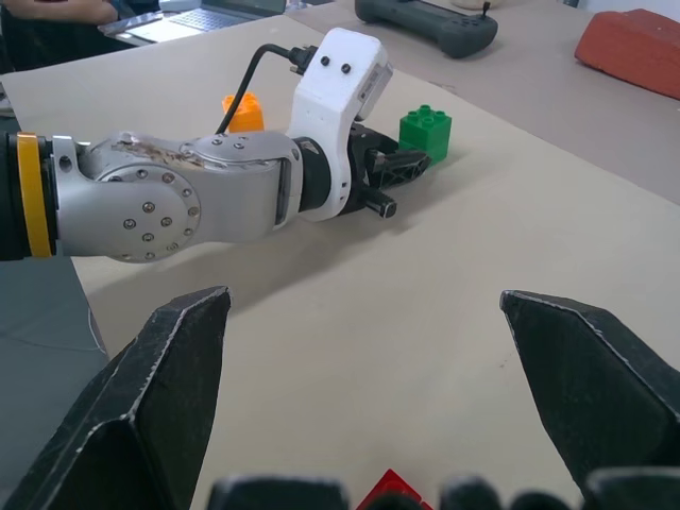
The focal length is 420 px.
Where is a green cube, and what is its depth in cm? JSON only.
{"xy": [423, 128], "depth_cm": 33.2}
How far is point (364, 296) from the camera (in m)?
0.253
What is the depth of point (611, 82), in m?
0.461
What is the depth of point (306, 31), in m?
0.611
